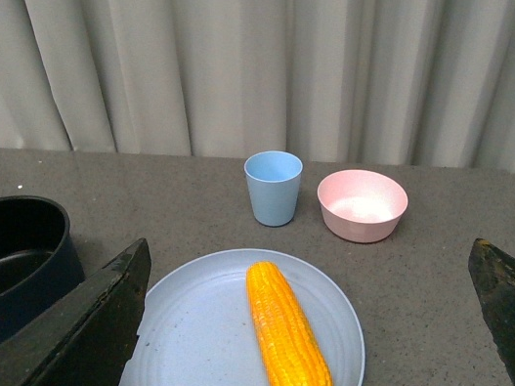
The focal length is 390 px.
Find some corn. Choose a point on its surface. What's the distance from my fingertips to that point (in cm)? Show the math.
Where the fingertips would meet: pixel (300, 248), depth ≈ 10.0 cm
Corn: pixel (284, 326), depth ≈ 34.0 cm
Ahead = object depth - fingertip depth = 34.0 - 10.0 = 24.0 cm
Right of the fingertips ≈ 0.5 cm
Down from the fingertips ≈ 12.3 cm
Total distance = sqrt(ahead^2 + right^2 + down^2) = sqrt(24.0^2 + 0.5^2 + 12.3^2) = 27.0 cm
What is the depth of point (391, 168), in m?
0.676
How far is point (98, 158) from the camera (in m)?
0.717
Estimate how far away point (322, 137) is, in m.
0.685
